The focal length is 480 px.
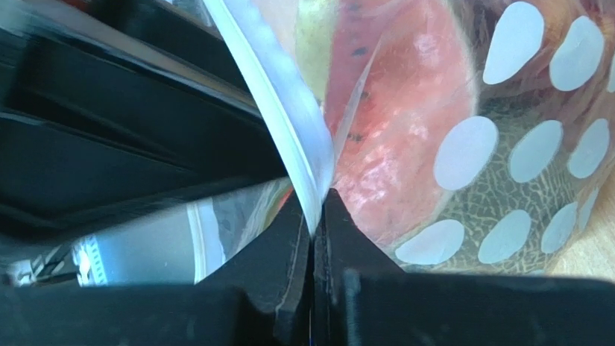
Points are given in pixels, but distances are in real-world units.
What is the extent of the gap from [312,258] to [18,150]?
78 millimetres

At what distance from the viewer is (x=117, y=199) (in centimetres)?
13.0

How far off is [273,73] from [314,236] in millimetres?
44

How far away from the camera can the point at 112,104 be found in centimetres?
12.0

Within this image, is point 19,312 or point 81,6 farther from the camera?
point 81,6

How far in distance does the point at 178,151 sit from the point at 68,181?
0.094 feet

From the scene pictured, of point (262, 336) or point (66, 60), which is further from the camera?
point (66, 60)

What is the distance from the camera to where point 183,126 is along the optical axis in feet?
0.42

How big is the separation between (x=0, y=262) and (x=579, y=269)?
0.31 meters

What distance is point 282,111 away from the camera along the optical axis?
0.12m

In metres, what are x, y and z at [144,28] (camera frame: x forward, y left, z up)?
(0.190, 0.065, 0.058)

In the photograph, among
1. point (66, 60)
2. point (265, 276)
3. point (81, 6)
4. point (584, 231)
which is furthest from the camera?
point (584, 231)

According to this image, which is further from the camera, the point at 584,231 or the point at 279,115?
the point at 584,231

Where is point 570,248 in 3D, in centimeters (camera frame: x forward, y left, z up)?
(30.8, -16.9, -4.8)

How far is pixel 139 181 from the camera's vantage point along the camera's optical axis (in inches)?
5.10

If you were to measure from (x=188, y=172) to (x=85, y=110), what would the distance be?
3.0 cm

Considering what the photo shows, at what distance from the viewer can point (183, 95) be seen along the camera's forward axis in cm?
12.4

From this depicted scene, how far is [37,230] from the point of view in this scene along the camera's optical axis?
0.414 feet

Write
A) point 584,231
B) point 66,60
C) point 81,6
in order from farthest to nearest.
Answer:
point 584,231 → point 81,6 → point 66,60

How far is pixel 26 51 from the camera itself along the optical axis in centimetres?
10.9

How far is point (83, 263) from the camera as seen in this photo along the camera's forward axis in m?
0.85

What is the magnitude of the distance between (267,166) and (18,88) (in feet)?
0.21

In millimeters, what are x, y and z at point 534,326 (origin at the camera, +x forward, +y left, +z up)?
(32, -15, -10)
